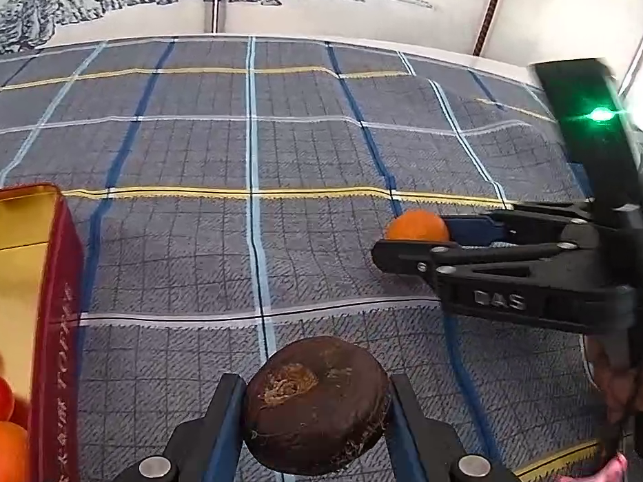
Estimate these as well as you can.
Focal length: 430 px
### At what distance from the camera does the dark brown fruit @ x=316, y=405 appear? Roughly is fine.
Close to 10 cm.

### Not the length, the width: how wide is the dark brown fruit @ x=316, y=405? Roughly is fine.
Looks like 4 cm.

